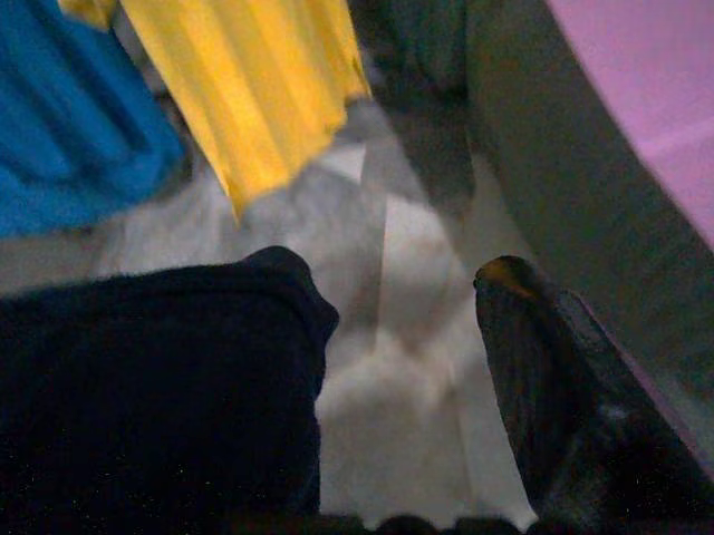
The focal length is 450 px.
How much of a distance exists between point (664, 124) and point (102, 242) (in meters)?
0.96

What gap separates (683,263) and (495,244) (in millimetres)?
412

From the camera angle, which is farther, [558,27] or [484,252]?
[484,252]

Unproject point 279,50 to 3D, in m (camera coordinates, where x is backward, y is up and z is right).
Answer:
(-0.695, 0.326, -0.121)

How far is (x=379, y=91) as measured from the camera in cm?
100.1

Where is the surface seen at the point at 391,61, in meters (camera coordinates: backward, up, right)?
(-1.048, 0.466, 0.077)

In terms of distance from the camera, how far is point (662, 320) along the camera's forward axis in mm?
436

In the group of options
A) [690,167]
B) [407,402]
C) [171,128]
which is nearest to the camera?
[690,167]

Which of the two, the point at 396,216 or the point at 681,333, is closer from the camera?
the point at 681,333

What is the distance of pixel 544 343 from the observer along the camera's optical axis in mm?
68

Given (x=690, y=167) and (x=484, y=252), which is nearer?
(x=690, y=167)

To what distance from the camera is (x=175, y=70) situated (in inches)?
22.58

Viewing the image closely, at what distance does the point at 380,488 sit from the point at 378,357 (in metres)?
0.19

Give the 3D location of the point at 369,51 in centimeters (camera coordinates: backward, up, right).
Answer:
(-107.8, 50.3, 2.8)

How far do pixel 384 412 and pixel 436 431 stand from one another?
0.08 m

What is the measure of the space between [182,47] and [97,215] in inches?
17.63

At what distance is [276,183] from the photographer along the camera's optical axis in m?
0.83

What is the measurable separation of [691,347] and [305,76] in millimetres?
652

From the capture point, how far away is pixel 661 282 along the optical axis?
1.361ft

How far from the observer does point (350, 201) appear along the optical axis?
0.87m

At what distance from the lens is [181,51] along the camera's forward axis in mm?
570

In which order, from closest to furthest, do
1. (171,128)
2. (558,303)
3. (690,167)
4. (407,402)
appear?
(558,303)
(690,167)
(407,402)
(171,128)

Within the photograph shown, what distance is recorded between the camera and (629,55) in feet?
1.29
